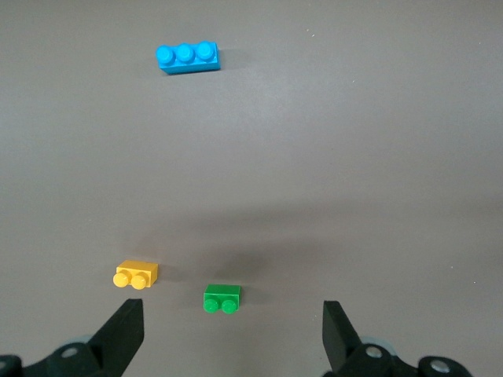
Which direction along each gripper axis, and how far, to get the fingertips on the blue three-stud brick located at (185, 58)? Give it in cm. left by 9.5, up by 24.1, forward by 32.6
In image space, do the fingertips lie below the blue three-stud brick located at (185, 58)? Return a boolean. true
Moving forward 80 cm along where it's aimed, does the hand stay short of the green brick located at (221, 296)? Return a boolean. false
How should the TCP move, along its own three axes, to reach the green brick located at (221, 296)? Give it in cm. left by 4.8, down by 15.6, forward by 36.3
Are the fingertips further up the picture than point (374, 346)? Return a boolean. true
